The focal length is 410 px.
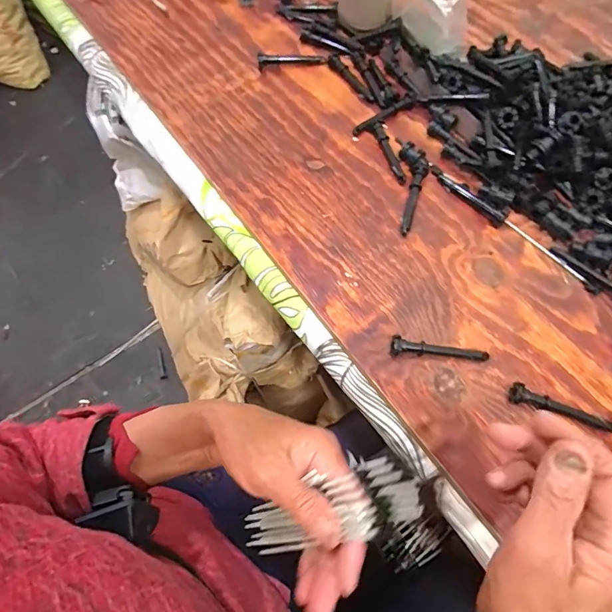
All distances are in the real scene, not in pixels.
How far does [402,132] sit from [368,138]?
0.050 m

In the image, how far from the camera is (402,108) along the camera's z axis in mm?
546

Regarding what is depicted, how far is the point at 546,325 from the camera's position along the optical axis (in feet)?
1.394

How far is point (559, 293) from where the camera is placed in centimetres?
43.7

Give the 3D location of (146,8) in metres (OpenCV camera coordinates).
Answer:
(-0.239, -0.446, 0.616)

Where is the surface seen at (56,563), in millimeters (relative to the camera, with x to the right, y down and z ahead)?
(-119, 123, 196)

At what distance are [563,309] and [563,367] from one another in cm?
6.4

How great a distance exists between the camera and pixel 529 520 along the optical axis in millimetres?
222

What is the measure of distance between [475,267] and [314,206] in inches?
7.74

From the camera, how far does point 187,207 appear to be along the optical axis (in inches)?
29.27

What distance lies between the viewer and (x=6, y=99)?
4.884 feet

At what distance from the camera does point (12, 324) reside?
3.885 ft

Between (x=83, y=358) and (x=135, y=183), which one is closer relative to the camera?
(x=135, y=183)

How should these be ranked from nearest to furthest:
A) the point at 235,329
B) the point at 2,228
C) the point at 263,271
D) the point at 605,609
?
the point at 605,609
the point at 263,271
the point at 235,329
the point at 2,228

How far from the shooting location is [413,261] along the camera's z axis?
17.97 inches

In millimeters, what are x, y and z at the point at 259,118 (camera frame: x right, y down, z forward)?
(-62, -247, 541)

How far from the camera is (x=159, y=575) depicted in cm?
24.6

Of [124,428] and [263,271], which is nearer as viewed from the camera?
[124,428]

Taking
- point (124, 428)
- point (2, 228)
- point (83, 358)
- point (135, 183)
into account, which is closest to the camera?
point (124, 428)

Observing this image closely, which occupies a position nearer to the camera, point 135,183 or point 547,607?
point 547,607

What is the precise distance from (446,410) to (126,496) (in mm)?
289

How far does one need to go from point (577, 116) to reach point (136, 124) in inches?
21.98

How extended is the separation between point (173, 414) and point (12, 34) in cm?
174.6
